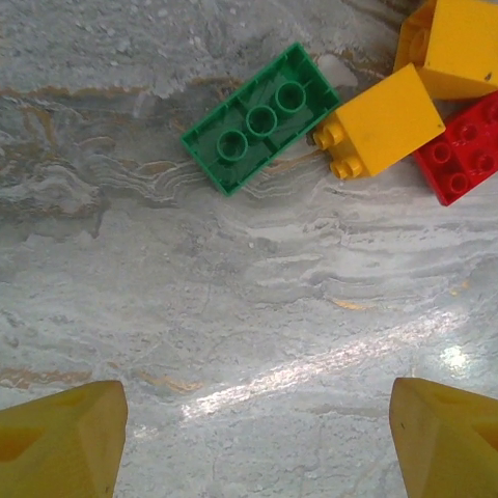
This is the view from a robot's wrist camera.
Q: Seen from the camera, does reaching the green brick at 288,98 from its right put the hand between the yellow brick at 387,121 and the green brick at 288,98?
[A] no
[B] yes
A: B
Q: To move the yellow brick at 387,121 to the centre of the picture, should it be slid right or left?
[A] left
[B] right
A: A
